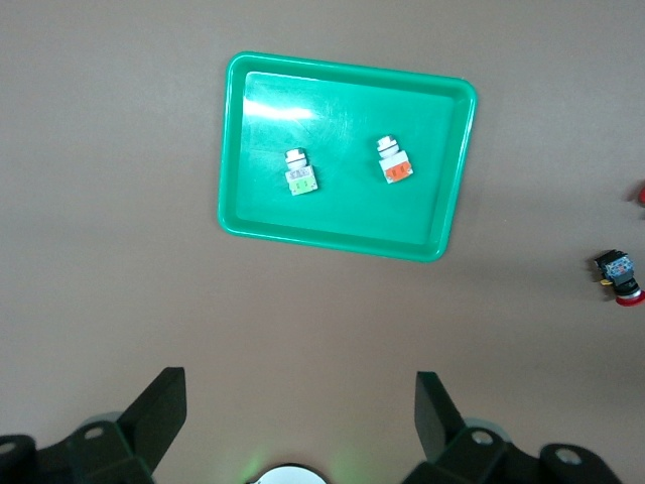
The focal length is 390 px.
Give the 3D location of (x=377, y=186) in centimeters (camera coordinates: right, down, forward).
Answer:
(7.6, -8.8, 57.3)

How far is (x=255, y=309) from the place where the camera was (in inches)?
25.00

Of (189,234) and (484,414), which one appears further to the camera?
(484,414)

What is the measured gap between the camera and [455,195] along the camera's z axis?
54.9 centimetres

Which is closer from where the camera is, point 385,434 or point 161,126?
point 161,126

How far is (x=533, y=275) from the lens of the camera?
596 millimetres

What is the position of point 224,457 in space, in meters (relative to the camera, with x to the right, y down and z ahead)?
(-0.187, 0.390, 0.717)

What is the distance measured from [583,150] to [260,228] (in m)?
0.47

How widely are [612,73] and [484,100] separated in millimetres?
168

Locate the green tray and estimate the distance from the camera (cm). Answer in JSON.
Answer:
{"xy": [264, 219], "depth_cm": 59.6}

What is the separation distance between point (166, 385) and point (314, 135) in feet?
1.56

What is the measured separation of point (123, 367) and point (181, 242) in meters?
0.26

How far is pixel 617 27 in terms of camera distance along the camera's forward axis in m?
0.50

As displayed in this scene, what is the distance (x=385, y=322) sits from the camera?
629mm

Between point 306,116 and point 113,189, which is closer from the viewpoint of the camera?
point 306,116

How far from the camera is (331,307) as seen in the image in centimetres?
62.7

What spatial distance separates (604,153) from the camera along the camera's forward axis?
544 mm

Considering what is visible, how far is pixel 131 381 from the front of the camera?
68.4 centimetres
